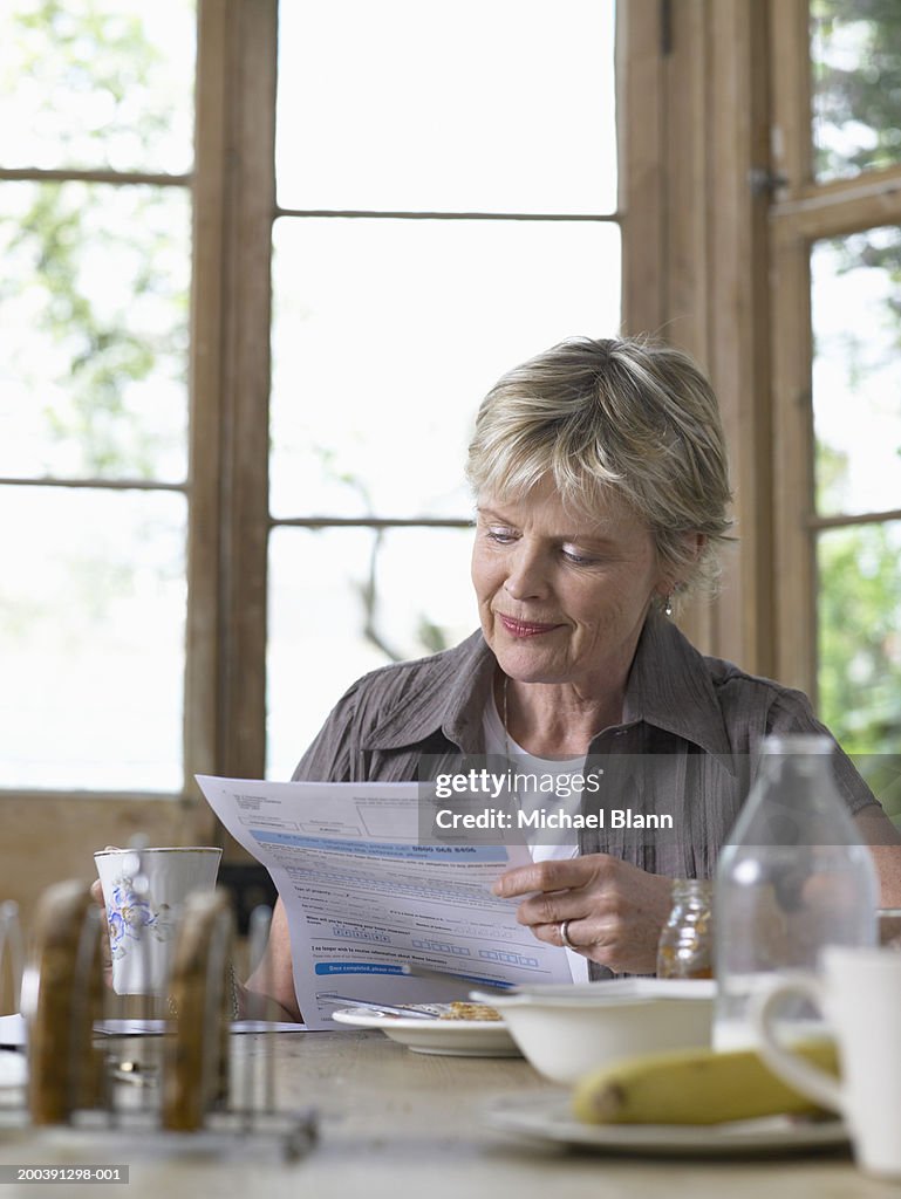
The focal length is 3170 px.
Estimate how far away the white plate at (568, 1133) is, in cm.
137.0
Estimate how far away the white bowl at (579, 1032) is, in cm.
151.8
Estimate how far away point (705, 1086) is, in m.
1.379
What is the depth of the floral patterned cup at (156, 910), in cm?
182.7
